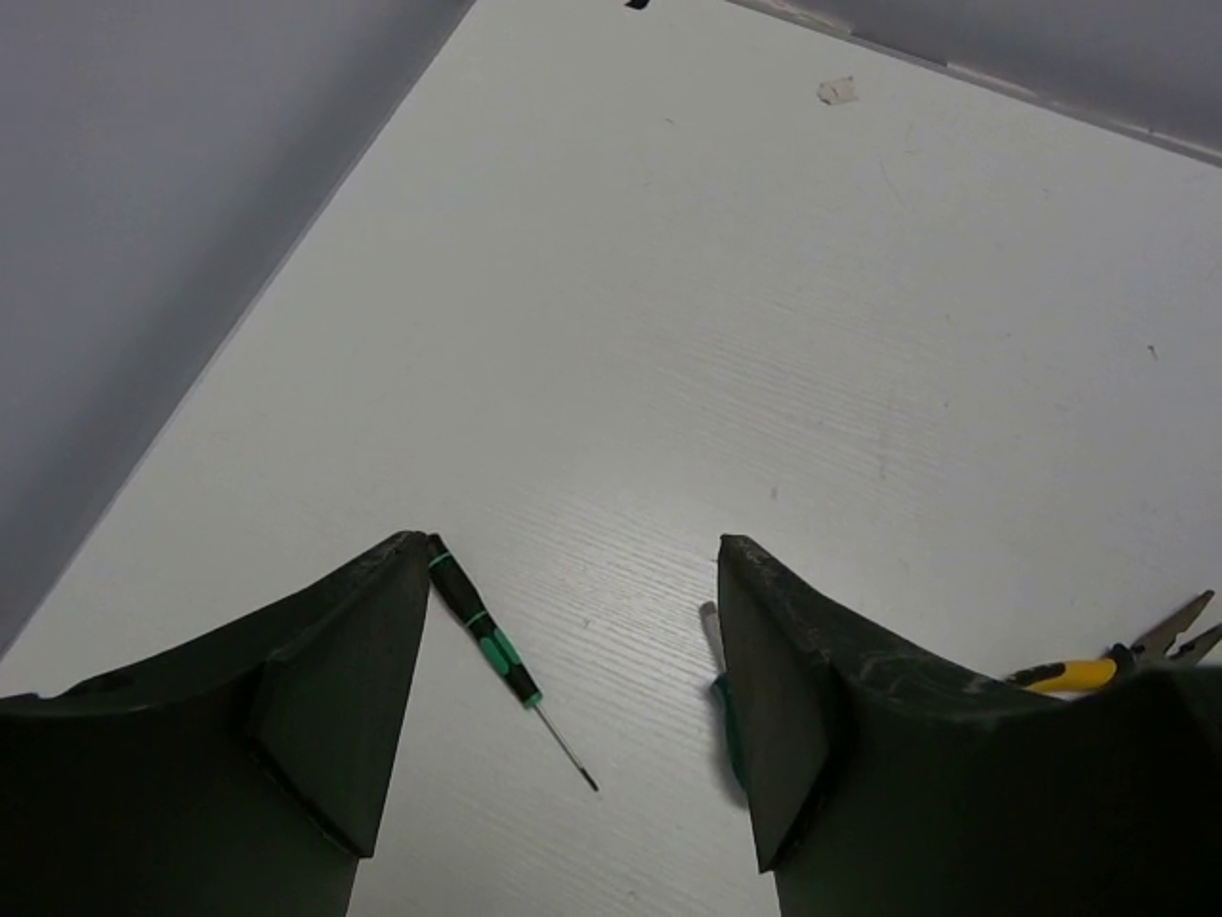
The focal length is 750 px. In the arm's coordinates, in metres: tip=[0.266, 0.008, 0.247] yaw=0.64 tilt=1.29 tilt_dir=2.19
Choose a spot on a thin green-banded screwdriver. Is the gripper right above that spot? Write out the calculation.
Thin green-banded screwdriver: pixel (487, 646)
Where the gripper would land: (552, 690)
Error right in the image ≈ -0.032 m
Error up in the image ≈ 0.019 m
Image right, in the arm's axes = (cos(yaw), sin(yaw)) = (cos(0.64), sin(0.64)) = (0.802, 0.597)
Image up, in the arm's axes = (-sin(yaw), cos(yaw)) = (-0.597, 0.802)
Move = error right · image right + error up · image up = -0.032 · (0.802, 0.597) + 0.019 · (-0.597, 0.802) = (-0.037, -0.004) m
New position = tip + move = (0.266, 0.008) + (-0.037, -0.004) = (0.229, 0.004) m
Length of the move = √((-0.037)² + (-0.004)²) = 0.037 m
Lined up (within 0.02 m)? 0.037 ≥ 0.02, so no
